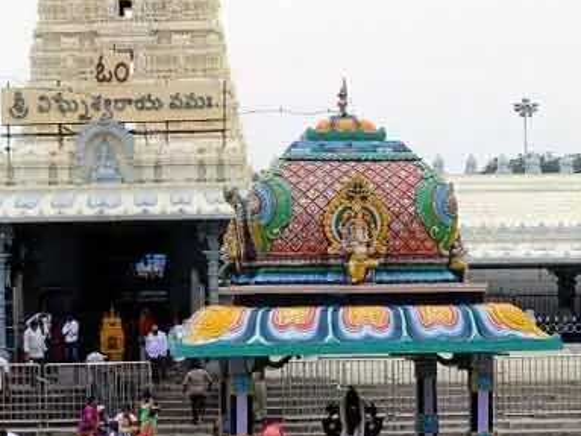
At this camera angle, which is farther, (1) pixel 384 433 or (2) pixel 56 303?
(2) pixel 56 303

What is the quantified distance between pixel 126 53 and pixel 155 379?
882cm

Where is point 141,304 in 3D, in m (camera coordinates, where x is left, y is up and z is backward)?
(2.88, -1.68, -36.23)

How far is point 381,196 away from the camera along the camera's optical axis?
15291mm

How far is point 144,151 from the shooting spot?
32.9 meters

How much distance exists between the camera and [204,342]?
576 inches

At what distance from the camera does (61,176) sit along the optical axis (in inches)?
1295

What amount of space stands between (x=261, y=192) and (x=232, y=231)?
0.72 m

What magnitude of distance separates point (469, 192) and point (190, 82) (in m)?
6.55

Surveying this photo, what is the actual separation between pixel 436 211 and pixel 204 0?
24.3 meters

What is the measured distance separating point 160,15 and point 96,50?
1605 mm

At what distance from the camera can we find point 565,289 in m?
37.0

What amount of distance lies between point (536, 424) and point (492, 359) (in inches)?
455

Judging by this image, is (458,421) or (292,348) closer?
(292,348)

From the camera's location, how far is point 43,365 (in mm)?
27219

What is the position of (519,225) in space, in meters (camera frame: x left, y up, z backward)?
(-4.37, -0.15, -36.17)

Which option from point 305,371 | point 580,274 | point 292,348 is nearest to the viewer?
point 292,348

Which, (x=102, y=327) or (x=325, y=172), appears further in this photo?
(x=102, y=327)

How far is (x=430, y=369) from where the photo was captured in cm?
1781

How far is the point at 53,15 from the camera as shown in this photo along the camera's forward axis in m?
39.1

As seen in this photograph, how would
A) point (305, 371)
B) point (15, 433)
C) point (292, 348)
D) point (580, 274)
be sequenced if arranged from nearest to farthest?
point (292, 348) → point (15, 433) → point (305, 371) → point (580, 274)

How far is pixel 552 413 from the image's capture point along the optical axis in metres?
27.4

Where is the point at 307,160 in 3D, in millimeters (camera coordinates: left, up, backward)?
(-137, 479, -15605)
